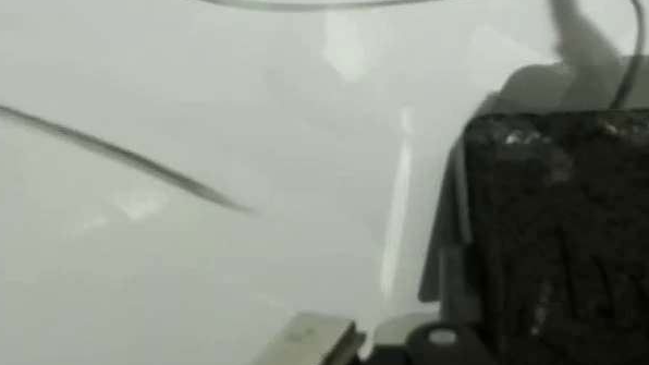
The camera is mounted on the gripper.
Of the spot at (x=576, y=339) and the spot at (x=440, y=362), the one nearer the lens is the spot at (x=440, y=362).
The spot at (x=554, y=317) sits 5.8 inches from the camera.
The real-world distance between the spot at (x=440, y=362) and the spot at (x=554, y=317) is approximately 1.7 inches.
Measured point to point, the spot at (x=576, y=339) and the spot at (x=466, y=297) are 0.9 inches apart.
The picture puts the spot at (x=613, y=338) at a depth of 5.7 inches.
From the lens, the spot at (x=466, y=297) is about 5.7 inches away.
